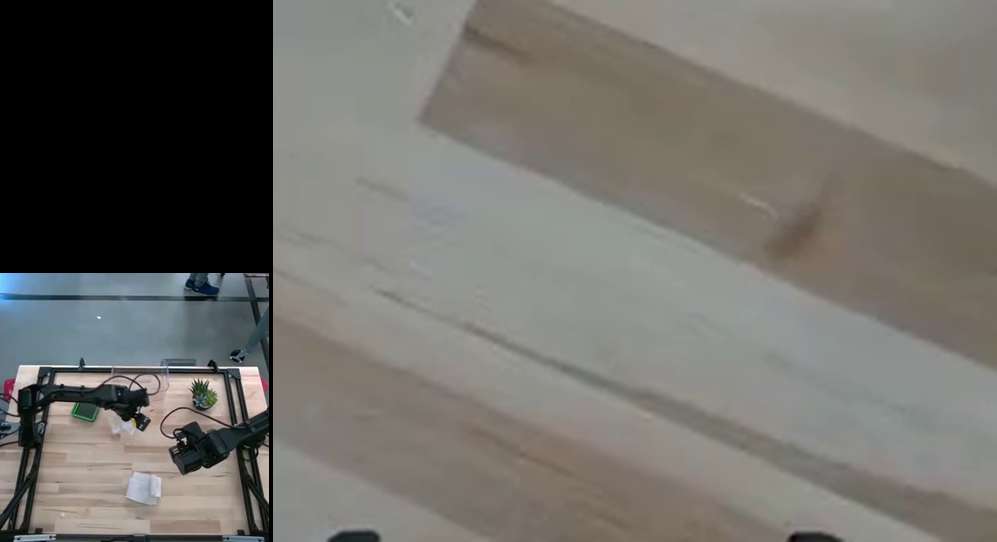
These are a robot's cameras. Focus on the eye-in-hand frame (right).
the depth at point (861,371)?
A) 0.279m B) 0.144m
A) 0.279m
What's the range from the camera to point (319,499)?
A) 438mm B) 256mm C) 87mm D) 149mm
B) 256mm
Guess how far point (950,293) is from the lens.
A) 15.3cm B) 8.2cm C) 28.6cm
C) 28.6cm
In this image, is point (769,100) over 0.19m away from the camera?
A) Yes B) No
A) Yes
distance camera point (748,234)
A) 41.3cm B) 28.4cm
B) 28.4cm
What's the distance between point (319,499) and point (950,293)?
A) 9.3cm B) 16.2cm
B) 16.2cm
